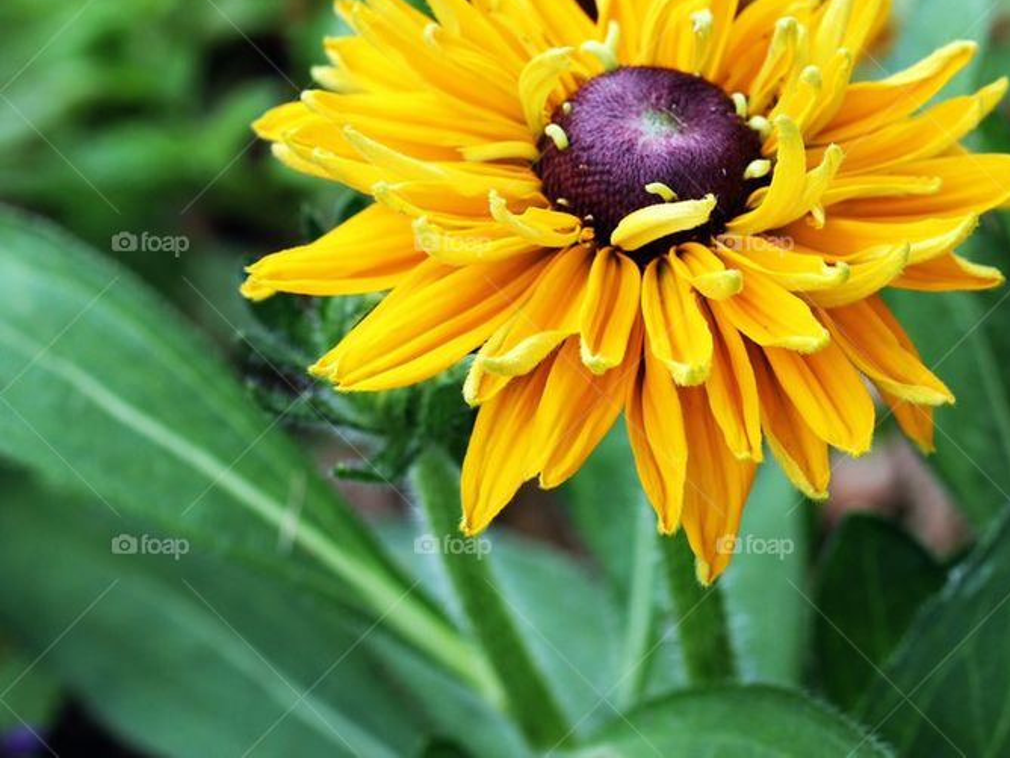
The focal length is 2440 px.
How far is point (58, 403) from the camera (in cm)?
30.2
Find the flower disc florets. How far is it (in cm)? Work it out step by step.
Position in the image: (647, 150)
Edge pixels: (542, 153), (759, 146)
Size in pixels = sqrt((759 - 542)**2 + (153 - 146)**2) = 217 px
True size ~ 2.2 cm
Distance from the camera = focal length * true size / size in pixels = 2440 * 2.2 / 217 = 24.7 cm
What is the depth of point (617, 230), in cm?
23.8
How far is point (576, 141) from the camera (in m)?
0.248
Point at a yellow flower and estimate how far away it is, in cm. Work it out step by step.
Position in the image: (641, 214)
Edge pixels: (260, 135), (998, 274)
Size in pixels = sqrt((998 - 260)**2 + (274 - 135)**2) = 751 px
True size ~ 7.5 cm
Distance from the camera = focal length * true size / size in pixels = 2440 * 7.5 / 751 = 24.4 cm
